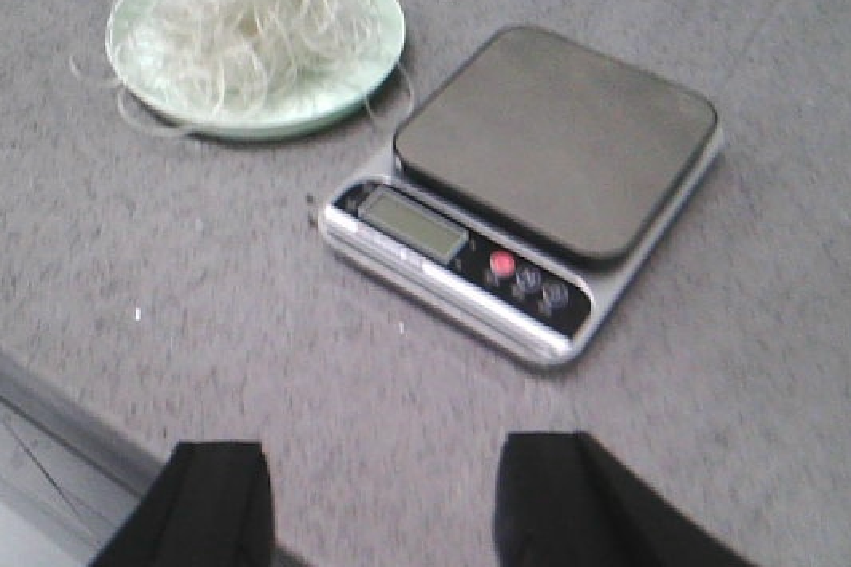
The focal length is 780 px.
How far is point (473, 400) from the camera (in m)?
0.363
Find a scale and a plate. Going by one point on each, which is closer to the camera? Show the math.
Scale: pixel (514, 206), depth ≈ 38.7 cm
Plate: pixel (323, 99), depth ≈ 46.2 cm
Compare the depths: 38.7 < 46.2
Answer: scale
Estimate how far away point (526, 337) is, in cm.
36.0
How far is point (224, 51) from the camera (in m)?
0.442
